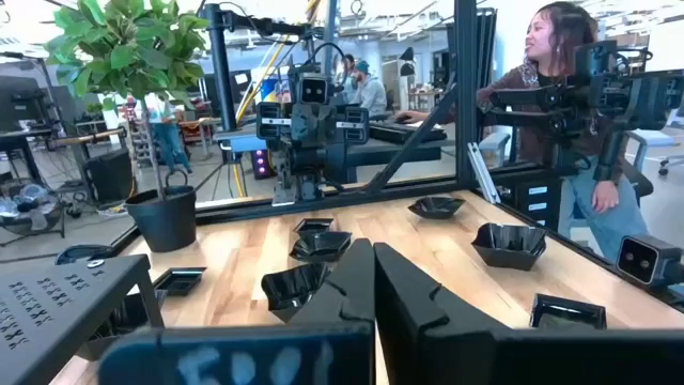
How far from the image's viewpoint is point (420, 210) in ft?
1.71

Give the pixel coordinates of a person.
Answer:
(569, 41)

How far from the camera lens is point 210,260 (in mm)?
452

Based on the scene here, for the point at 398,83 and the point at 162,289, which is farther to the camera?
the point at 398,83

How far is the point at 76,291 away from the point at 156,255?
1.030ft

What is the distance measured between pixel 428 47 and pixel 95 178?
3.31 metres

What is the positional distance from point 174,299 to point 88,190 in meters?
3.60

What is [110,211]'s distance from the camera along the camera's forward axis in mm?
2974

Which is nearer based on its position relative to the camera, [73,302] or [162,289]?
[73,302]

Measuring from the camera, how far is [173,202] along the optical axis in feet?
1.61

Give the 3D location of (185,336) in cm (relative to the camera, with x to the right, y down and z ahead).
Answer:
(-1.6, 1.4, 3.5)

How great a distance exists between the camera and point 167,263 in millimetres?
453

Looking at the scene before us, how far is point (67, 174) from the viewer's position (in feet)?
11.15

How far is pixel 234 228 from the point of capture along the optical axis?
1.759 ft

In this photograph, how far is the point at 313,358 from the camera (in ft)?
0.12

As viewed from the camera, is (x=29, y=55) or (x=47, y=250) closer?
(x=47, y=250)

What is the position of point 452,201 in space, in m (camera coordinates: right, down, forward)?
(0.166, 0.009, 0.534)

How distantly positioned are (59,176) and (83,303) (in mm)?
4171
